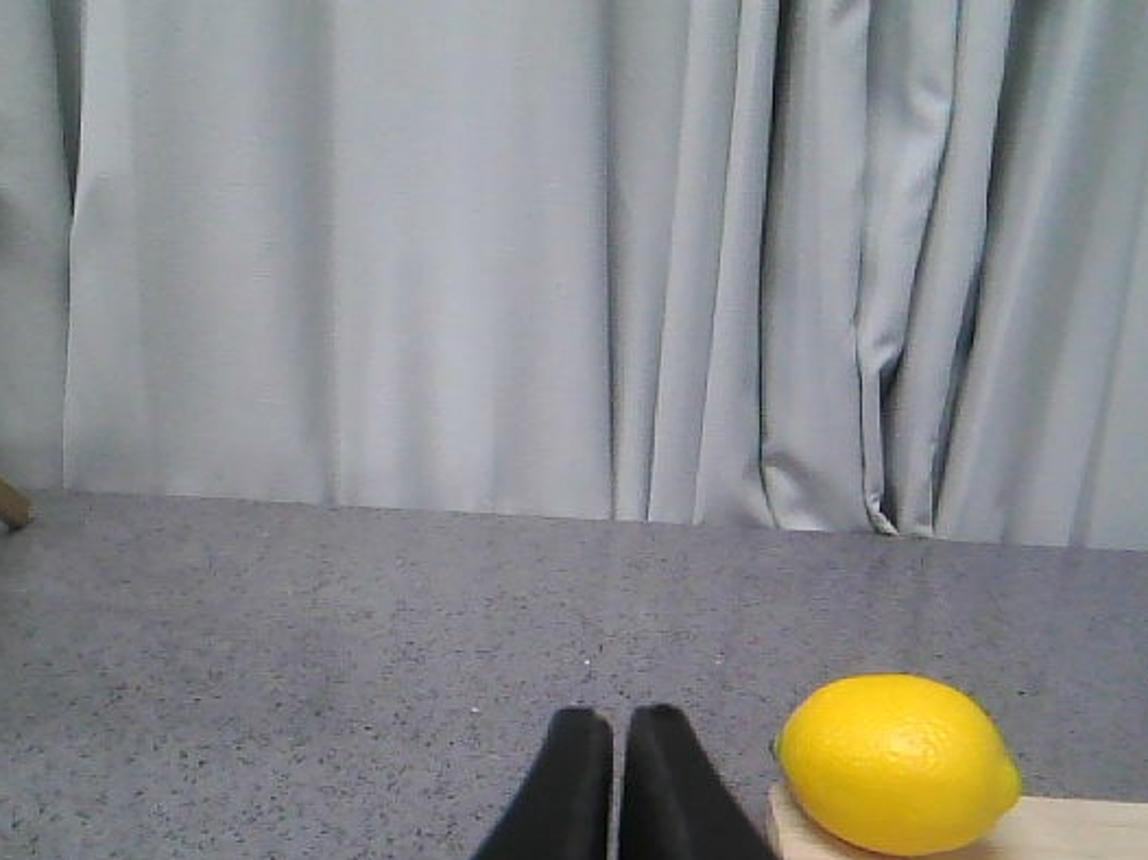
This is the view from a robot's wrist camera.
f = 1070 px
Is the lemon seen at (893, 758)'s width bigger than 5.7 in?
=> No
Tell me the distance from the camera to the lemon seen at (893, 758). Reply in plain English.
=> From where the picture was taken, the lemon seen at (893, 758) is about 15.5 in away.
